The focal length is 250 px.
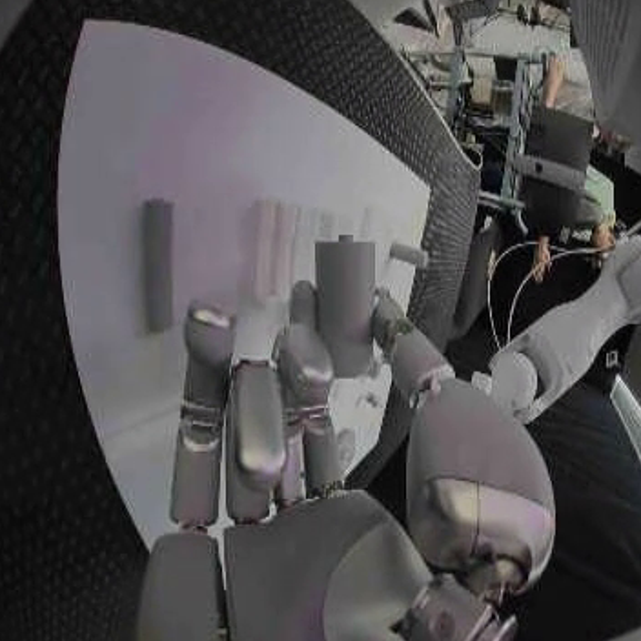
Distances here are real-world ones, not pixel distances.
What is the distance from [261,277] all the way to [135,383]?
0.303 feet

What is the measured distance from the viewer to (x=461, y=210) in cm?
47.0

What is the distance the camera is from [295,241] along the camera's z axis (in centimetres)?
17.2

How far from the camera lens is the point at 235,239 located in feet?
0.459

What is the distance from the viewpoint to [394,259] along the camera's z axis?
283 mm

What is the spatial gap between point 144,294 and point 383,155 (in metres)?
0.220

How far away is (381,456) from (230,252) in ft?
1.681

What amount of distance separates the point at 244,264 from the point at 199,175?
0.167ft

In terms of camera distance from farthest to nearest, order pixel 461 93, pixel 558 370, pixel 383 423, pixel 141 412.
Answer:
pixel 461 93, pixel 383 423, pixel 558 370, pixel 141 412

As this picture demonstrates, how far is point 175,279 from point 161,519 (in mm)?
134

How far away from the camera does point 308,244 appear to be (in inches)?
7.19

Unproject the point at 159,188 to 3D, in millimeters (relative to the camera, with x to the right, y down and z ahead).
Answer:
(-79, -53, 101)

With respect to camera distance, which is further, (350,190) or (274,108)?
(350,190)

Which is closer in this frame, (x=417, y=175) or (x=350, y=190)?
(x=350, y=190)

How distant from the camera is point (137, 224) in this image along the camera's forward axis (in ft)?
0.320

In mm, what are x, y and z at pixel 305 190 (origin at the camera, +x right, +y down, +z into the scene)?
(-12, -74, 166)

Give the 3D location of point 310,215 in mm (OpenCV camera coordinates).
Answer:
(-8, -62, 176)

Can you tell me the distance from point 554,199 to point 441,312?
3.156 feet

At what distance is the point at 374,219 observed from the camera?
0.231m

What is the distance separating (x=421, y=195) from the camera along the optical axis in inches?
11.92

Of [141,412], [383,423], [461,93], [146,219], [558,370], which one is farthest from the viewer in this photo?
[461,93]

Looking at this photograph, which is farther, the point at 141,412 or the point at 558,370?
the point at 558,370

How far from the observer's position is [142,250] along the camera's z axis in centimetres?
10.3
